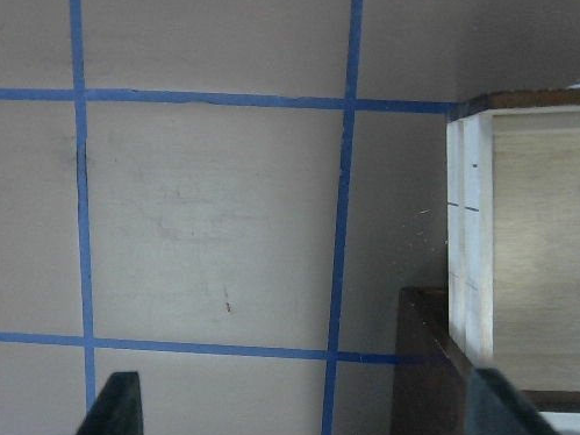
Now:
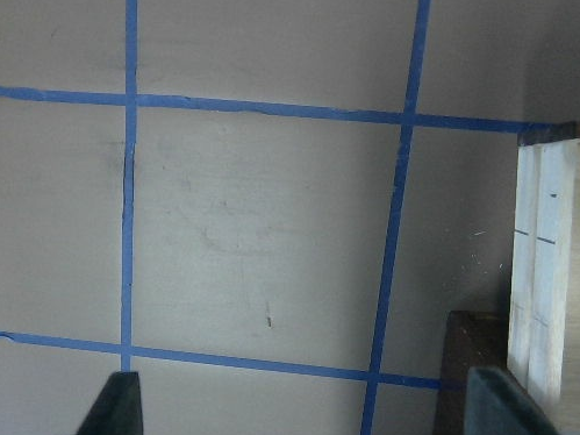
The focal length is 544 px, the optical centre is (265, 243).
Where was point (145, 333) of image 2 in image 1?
[107, 324]
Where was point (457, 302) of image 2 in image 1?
[407, 279]
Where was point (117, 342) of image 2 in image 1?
[80, 335]
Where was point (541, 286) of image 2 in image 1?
[469, 253]
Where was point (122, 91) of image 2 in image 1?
[70, 86]
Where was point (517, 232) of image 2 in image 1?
[450, 204]
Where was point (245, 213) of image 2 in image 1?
[199, 202]
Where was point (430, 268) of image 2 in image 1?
[380, 247]
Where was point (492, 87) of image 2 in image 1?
[428, 70]
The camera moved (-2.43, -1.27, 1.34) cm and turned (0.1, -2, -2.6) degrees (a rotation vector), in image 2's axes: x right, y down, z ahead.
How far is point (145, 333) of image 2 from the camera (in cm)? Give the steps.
Match in image 1: (107, 324)
Lens distortion: small
With the camera's turn undone = (107, 324) rotated by (-0.1, 2, 2.6) degrees = (124, 317)
Shift in x = 124 − 145 = -21 px
Pixels from centre = 124 − 265 = -141 px
Depth = (focal length × move right − pixels from centre × move ahead) ÷ shift = (544 × (-2.43) − (-141) × 1.34) ÷ (-21) = (-1321.92 − (-188.94)) ÷ (-21) = -1132.98 ÷ (-21) = 54.0 cm
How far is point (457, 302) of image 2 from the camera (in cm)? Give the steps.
Match in image 1: (407, 279)
Lens distortion: small
With the camera's turn undone = (407, 279) rotated by (-0.1, 2, 2.6) degrees = (426, 287)
Shift in x = 426 − 457 = -31 px
Pixels from centre = 426 − 265 = 161 px
Depth = (focal length × move right − pixels from centre × move ahead) ÷ shift = (544 × (-2.43) − 161 × 1.34) ÷ (-31) = (-1321.92 − 215.74) ÷ (-31) = -1537.66 ÷ (-31) = 49.6 cm
